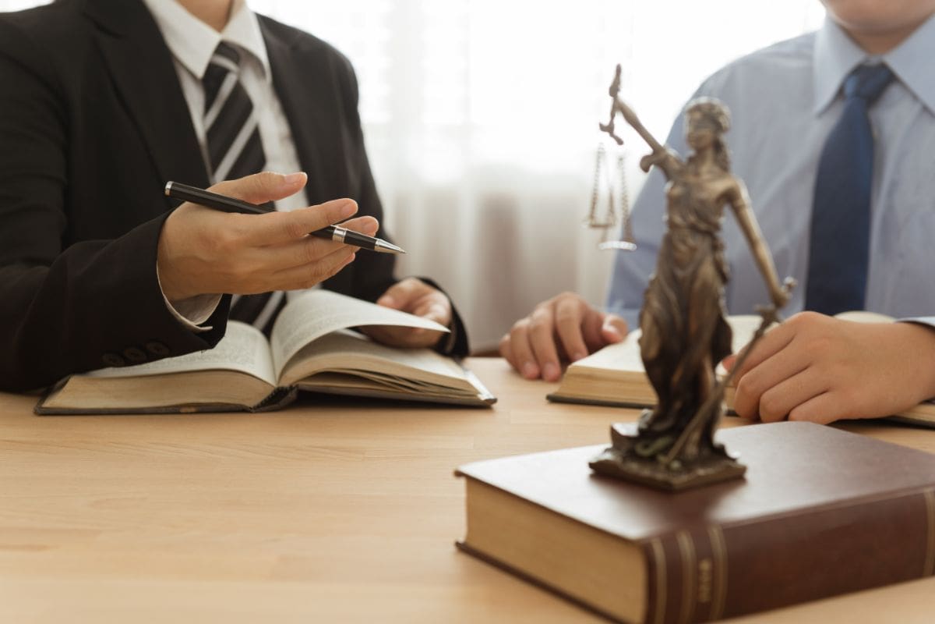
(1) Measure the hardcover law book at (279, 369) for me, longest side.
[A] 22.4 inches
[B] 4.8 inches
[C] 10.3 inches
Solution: C
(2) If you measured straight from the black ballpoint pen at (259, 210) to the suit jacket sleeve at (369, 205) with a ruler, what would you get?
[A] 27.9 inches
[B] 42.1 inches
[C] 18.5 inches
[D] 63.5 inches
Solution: C
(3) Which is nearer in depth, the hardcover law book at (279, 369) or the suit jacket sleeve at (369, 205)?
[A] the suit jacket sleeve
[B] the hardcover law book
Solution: B
